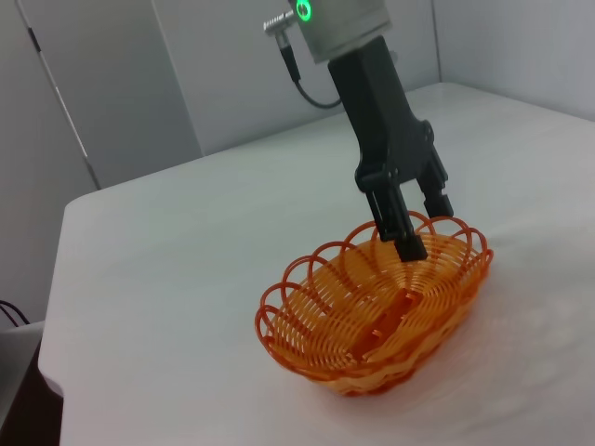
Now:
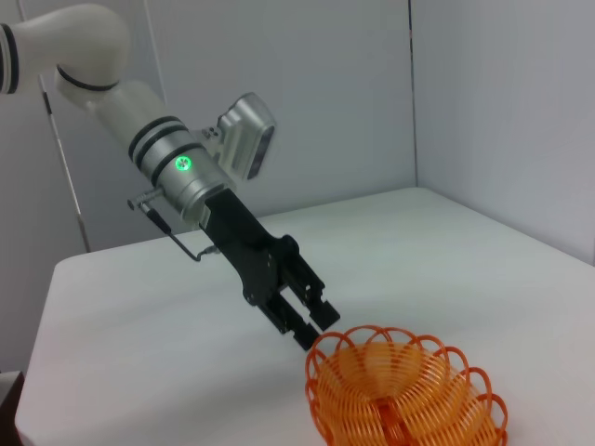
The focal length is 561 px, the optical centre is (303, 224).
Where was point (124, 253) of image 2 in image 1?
[135, 186]
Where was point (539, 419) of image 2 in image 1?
out of view
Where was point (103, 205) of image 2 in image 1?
[109, 144]
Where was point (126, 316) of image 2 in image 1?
[145, 248]
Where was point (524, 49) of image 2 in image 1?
out of view
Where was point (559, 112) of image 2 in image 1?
out of view
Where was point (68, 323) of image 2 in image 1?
[85, 261]
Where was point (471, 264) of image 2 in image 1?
[514, 153]
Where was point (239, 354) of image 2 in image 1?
[270, 273]
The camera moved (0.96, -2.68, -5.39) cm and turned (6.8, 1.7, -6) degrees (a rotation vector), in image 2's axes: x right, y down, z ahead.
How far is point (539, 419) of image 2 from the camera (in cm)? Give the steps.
Same point in image 1: out of view, so can't triangulate
Estimated depth ~ 40.1 cm
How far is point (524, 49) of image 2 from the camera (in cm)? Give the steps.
Same point in image 1: out of view, so can't triangulate
Estimated depth ~ 68.0 cm
